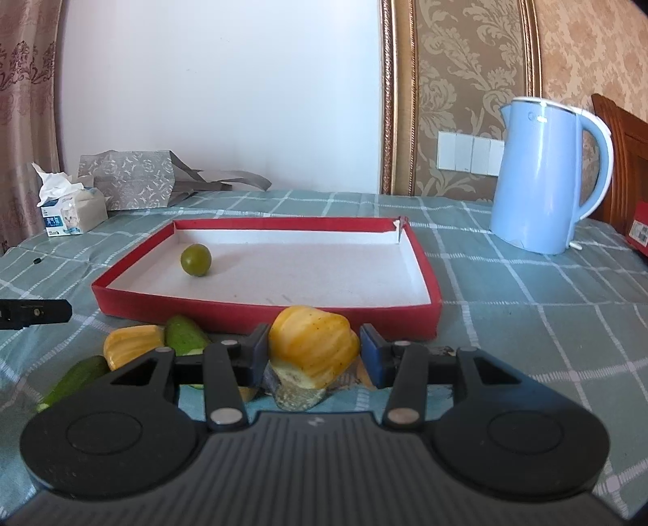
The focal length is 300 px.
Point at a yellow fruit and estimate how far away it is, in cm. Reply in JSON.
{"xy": [314, 344], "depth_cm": 12.4}
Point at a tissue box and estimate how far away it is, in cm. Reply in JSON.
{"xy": [71, 214], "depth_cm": 44.0}
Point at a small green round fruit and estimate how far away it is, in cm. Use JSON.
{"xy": [197, 256], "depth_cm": 30.3}
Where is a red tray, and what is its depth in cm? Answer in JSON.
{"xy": [365, 269], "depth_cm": 32.7}
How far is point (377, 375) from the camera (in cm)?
9.6
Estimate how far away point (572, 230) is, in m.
0.347
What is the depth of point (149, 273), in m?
0.318
